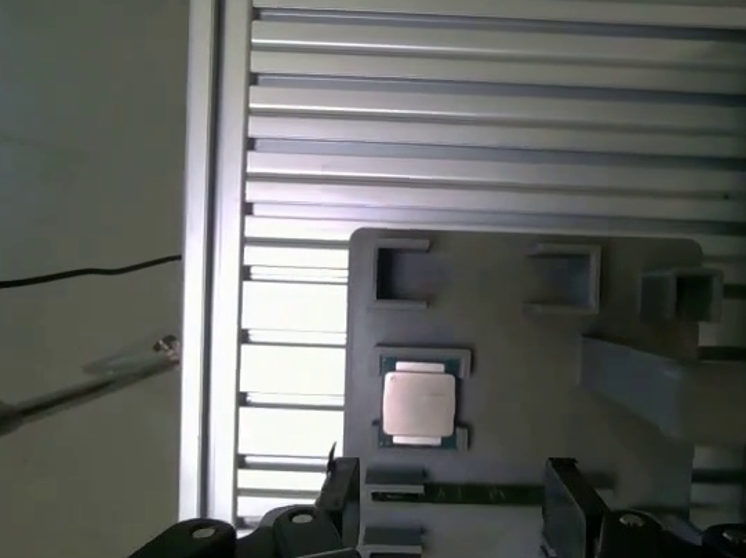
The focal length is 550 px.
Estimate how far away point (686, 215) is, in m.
0.34
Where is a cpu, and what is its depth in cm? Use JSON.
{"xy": [421, 401], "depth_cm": 32.0}
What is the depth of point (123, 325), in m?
1.19
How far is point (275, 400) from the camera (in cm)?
34.4
